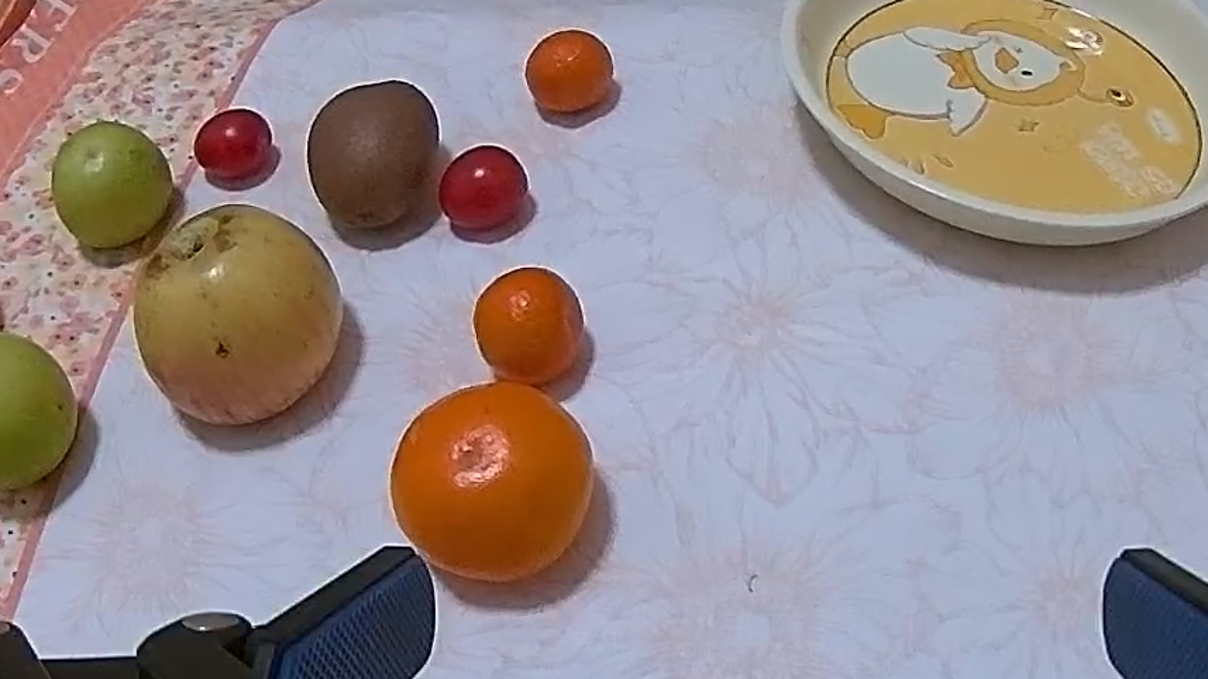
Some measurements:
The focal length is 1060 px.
[request] Which horizontal direction in the frame leads the orange at (491,475) to the bowl at (1015,81)?
[reply] right
[request] If the robot picked up the orange at (491,475) and carried it to the bowl at (1015,81), would that object end up farther from the camera or closer to it than where it started?
[reply] farther
[request] If we moved the green apple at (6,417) instead of the camera, which way sideways would it need to go to be horizontally centred in the photo?
[reply] right
[request] If the orange at (491,475) were slid to the red fruit at (482,189), which way would it move in the image, down or up?
[reply] up
[request] The bowl at (1015,81) is the target. Which way does the red fruit at (482,189) have to move in the image to reach it, right or left?
[reply] right
[request] Is the orange at (491,475) thinner than 0.1 metres in width? Answer yes or no.
[reply] yes
